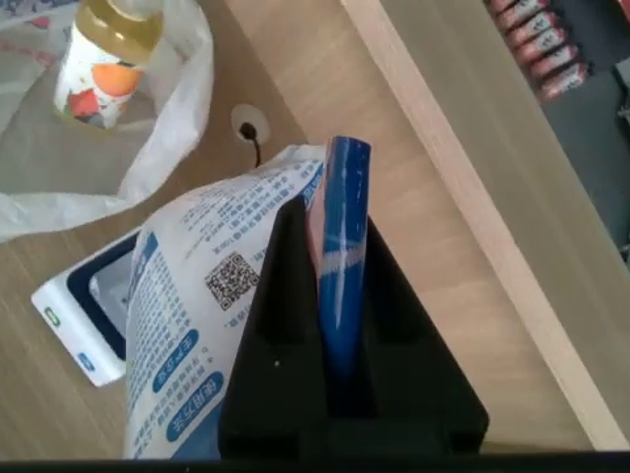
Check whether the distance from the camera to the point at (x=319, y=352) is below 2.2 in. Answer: No.
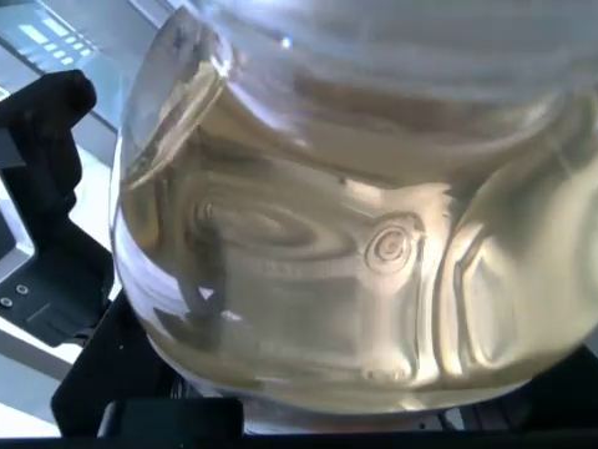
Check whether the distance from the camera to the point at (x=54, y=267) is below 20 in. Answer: Yes.
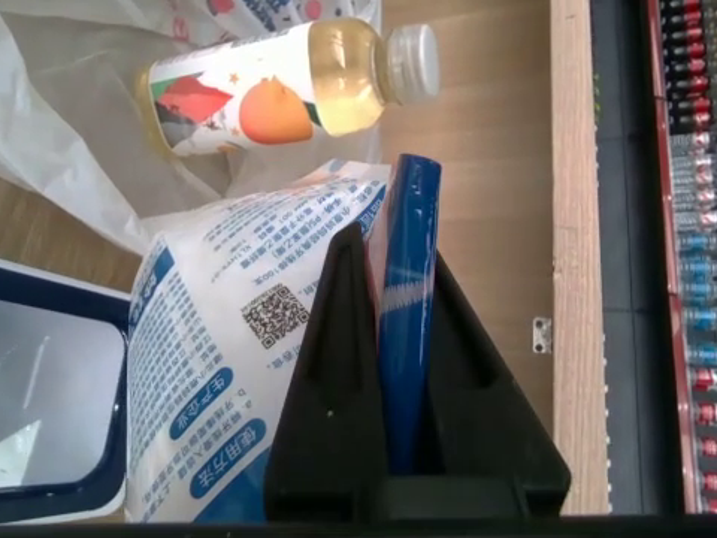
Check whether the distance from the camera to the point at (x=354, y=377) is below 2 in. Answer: No.
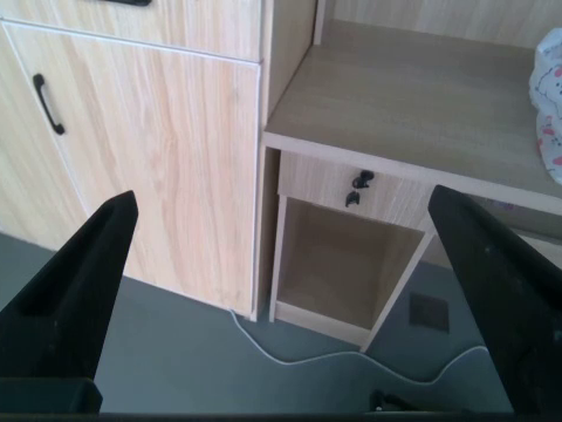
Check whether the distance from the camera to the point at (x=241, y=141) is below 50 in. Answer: Yes.
